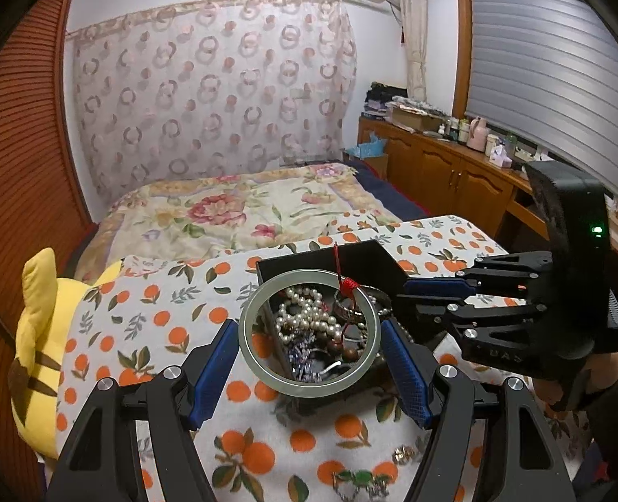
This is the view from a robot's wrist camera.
(1) Next: pixel (357, 130) or pixel (385, 90), which is closer to the camera? Answer in JSON.
Solution: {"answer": "pixel (385, 90)"}
(2) Length of the straight line joining pixel (420, 269) and pixel (412, 125) in feet? Answer in JSON.
Solution: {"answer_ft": 5}
(3) How far back from the lens is pixel (412, 125) in feet? Answer in JSON.
Solution: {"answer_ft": 5}
(4) Pixel (206, 108) and pixel (420, 269): which of them is farther from the lens? Answer in JSON.
Solution: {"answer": "pixel (206, 108)"}
(5) I want to know how far pixel (386, 58) is from the camera. (Unit: feet) Answer in JSON.
Solution: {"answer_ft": 6}
